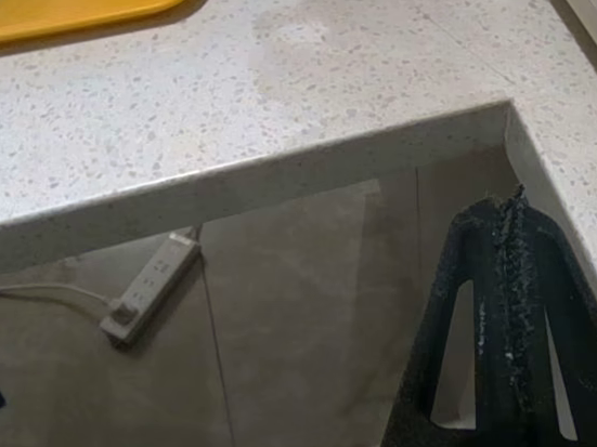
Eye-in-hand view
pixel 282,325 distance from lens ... 1.3 m
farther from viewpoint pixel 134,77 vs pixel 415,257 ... Pixel 415,257
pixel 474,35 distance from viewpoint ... 0.4 m
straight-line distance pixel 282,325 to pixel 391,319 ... 0.2 m
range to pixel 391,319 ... 1.2 m
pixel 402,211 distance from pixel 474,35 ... 1.0 m
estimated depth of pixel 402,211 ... 1.4 m
